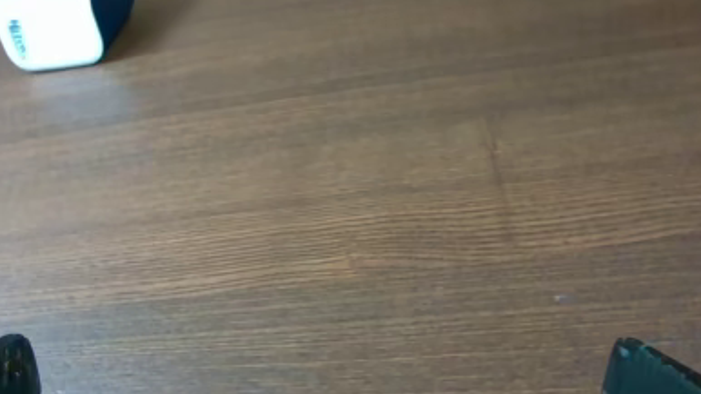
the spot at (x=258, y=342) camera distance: 255 mm
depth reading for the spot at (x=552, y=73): 353 mm
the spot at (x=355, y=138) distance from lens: 340 mm
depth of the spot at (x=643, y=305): 238 mm
